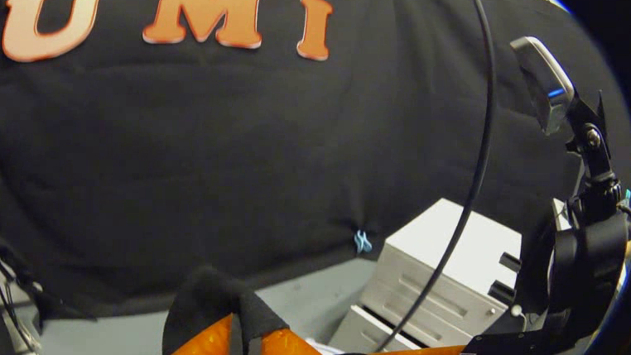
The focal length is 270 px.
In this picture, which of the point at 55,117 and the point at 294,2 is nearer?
the point at 55,117

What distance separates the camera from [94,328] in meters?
0.559

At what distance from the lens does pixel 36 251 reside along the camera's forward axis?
1.365 feet

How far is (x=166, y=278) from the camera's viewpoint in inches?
28.84

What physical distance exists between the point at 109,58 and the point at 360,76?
741 millimetres

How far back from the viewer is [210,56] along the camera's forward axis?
20.77 inches

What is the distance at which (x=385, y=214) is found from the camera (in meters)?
1.195

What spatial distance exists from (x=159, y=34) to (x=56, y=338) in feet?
3.893

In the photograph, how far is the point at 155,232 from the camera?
2.112 ft

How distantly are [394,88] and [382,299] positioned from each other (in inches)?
31.21

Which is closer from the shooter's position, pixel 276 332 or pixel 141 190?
pixel 276 332

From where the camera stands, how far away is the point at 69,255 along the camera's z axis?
494mm

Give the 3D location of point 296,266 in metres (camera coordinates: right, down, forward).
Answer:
(-0.068, 0.435, 1.094)

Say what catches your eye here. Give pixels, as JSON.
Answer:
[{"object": "black garment", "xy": [204, 297]}]

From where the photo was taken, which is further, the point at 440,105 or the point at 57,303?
the point at 440,105

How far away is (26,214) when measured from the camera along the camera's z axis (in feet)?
1.232

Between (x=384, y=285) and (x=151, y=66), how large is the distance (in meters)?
0.812

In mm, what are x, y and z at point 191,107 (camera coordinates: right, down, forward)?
(-282, -197, 558)
